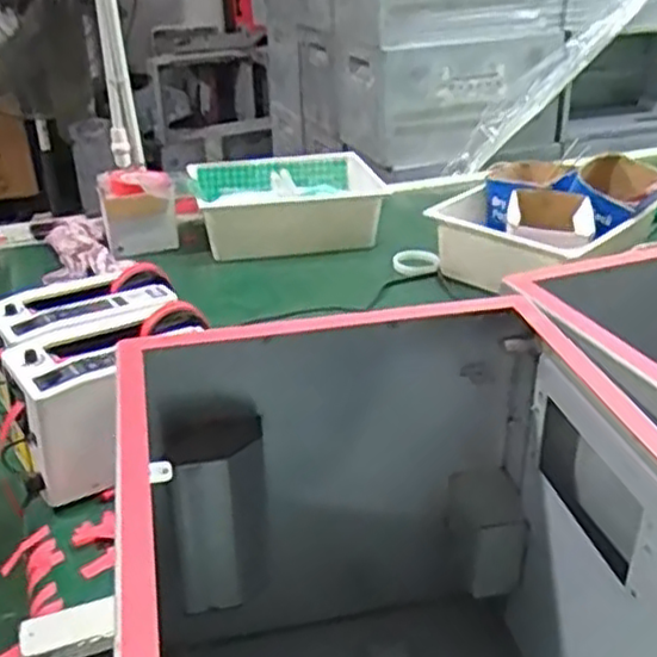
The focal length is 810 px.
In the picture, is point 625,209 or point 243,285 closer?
point 625,209

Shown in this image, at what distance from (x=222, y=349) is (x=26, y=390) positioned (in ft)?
1.275

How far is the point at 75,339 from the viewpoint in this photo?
919mm

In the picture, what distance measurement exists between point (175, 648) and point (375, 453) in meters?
0.232

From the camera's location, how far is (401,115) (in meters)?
2.227

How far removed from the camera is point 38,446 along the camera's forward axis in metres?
0.853

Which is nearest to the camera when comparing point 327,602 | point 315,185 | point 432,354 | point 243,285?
point 432,354

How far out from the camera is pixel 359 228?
1527 millimetres

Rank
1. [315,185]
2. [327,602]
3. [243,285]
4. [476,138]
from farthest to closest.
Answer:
[476,138]
[315,185]
[243,285]
[327,602]

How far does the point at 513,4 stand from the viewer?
2.237m

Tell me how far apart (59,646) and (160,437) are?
0.256 metres

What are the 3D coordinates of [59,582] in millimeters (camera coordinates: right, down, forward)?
(-260, 245, 784)

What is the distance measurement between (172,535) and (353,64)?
187.7 centimetres

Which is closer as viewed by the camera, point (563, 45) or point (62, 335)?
point (62, 335)

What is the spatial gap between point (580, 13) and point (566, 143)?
15.35 inches

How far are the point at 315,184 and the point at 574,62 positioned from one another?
3.021 feet

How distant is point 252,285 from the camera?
57.94 inches

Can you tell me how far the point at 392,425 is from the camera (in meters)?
0.665

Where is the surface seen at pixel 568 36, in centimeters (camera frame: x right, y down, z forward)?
(68.0, -82.9, 229.0)

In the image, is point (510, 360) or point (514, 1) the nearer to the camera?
point (510, 360)

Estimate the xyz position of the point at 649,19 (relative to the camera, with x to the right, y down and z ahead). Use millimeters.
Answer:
(926, -891, 2331)

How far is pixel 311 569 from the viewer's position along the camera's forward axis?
0.703 metres

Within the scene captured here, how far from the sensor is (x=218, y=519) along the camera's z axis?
608 mm
